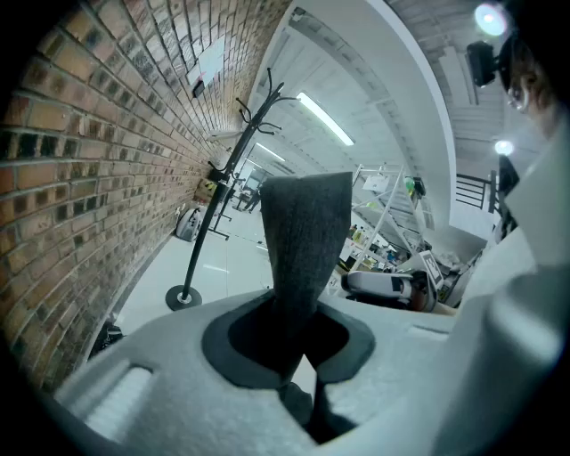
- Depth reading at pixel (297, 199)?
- About 0.08 metres
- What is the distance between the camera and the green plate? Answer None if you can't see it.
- None
